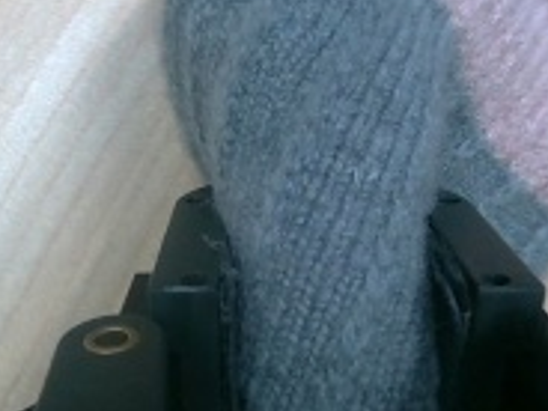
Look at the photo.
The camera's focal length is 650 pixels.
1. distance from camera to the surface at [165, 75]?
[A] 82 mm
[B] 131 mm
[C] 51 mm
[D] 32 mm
B
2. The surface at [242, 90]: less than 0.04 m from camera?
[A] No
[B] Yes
A
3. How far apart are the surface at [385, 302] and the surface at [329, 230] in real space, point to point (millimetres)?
12 mm
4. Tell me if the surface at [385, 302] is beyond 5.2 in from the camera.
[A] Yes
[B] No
B
